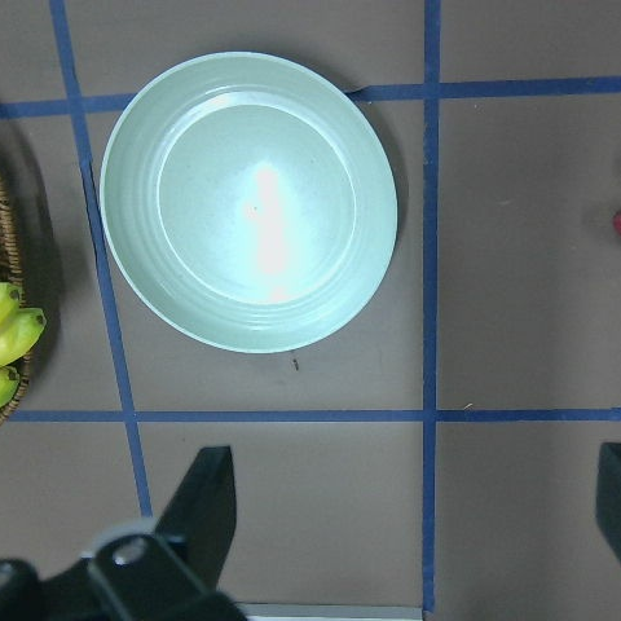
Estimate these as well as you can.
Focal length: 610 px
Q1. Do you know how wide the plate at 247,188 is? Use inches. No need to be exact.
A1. About 8 inches across.

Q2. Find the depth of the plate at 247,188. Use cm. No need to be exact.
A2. Approximately 41 centimetres.

